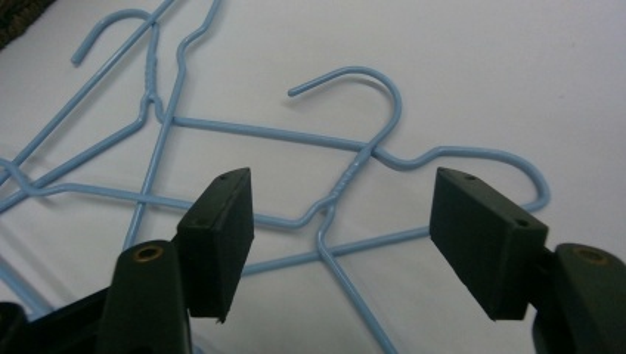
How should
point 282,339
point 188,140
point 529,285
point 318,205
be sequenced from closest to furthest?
point 529,285 → point 282,339 → point 318,205 → point 188,140

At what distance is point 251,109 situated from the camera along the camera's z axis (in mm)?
192

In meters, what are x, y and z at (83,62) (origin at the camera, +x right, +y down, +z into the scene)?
(-0.156, -0.078, 0.217)

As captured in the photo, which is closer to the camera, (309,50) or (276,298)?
(276,298)

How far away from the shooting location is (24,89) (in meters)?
0.212

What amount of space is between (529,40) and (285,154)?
164 mm

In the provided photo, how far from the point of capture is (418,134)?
178 millimetres

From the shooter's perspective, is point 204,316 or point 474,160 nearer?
point 204,316

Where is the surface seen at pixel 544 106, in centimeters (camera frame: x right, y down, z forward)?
(13.0, -3.9, 17.8)

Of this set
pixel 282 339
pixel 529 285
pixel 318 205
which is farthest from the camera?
pixel 318 205

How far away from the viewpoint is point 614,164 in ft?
0.536

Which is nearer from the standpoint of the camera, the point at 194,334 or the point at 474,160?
the point at 194,334

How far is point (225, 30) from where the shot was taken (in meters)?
0.217

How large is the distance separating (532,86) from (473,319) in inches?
5.30

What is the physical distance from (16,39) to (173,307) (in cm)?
28.5

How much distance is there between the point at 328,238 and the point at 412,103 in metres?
0.091

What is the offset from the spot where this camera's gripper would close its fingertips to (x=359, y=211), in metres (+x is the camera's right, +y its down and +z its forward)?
(0.015, 0.011, 0.053)

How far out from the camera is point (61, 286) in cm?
16.3

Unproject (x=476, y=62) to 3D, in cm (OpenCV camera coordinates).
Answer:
(9.9, -6.9, 19.2)

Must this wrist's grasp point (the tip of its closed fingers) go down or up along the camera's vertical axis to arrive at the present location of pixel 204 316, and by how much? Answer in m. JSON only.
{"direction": "down", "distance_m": 0.025}

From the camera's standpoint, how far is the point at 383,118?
0.602ft

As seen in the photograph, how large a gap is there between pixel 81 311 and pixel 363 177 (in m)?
0.134

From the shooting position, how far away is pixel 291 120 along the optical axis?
188mm

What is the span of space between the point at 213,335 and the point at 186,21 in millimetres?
202

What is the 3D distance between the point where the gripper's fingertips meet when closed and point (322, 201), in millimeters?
55

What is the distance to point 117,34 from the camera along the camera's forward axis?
22.4cm

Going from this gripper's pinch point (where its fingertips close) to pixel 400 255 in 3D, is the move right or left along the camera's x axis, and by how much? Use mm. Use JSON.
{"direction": "right", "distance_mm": 34}
